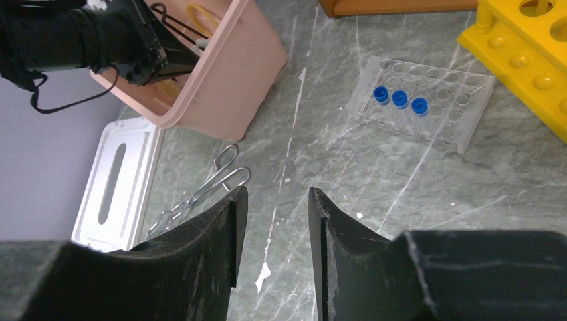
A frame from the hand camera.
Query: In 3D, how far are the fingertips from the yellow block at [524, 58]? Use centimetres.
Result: 30.3
